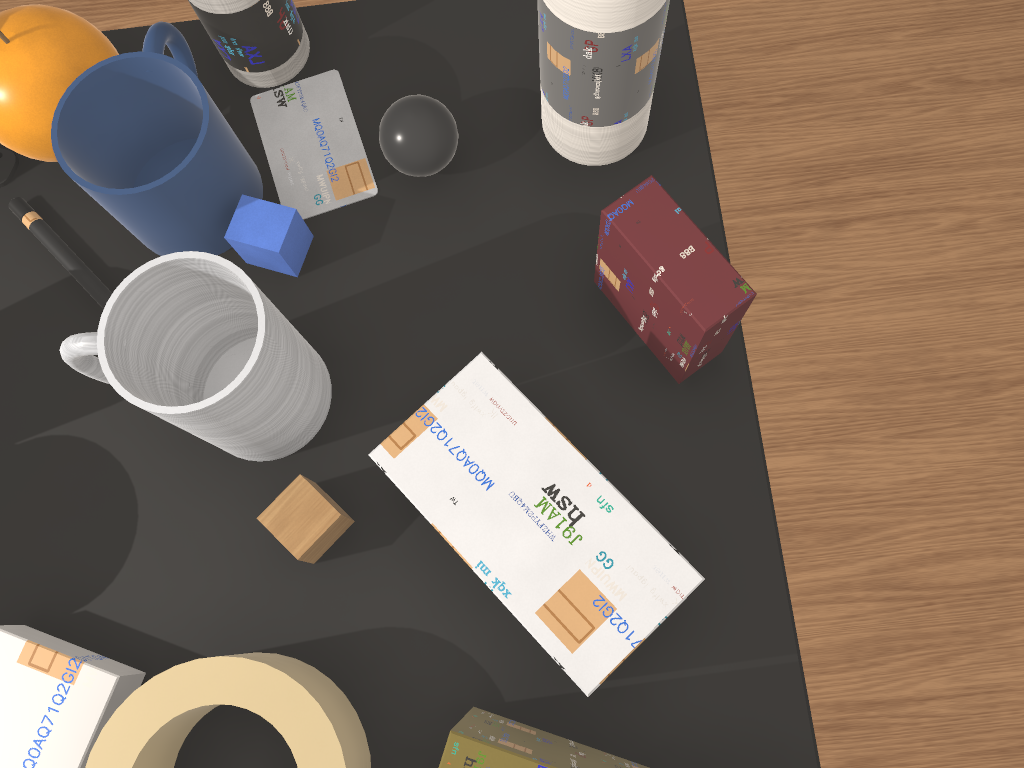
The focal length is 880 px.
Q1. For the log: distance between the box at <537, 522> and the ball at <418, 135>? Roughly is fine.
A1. 21 centimetres

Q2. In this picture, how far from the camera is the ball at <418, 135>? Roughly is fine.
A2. 46 centimetres

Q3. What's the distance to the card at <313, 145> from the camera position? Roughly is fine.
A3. 50 centimetres

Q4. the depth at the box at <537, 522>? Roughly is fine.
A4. 37 centimetres

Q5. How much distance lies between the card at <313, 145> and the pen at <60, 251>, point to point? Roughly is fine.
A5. 15 centimetres

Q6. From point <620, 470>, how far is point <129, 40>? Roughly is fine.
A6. 39 centimetres

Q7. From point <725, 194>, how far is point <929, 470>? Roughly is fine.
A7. 55 centimetres

